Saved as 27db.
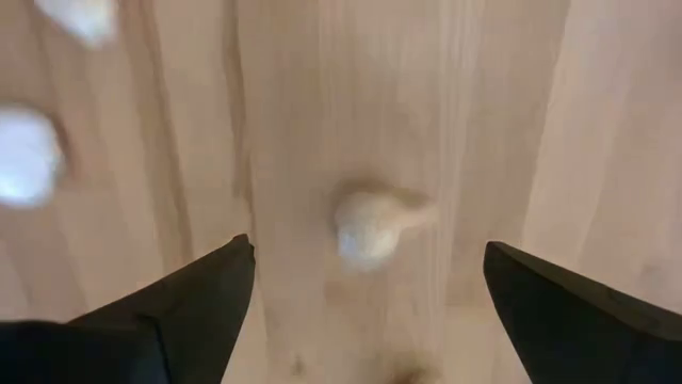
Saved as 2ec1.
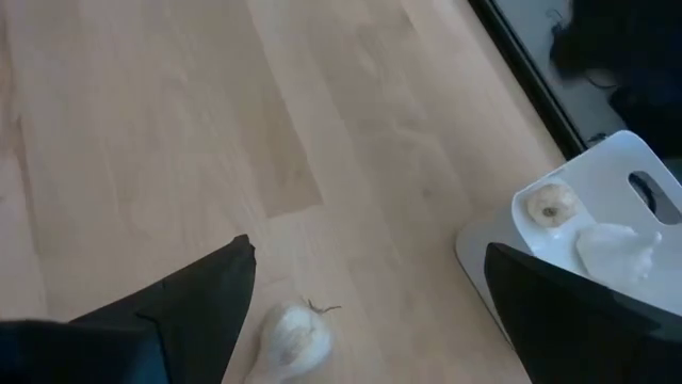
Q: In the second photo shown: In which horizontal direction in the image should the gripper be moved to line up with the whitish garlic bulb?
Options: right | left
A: right
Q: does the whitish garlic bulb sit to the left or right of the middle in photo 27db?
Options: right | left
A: left
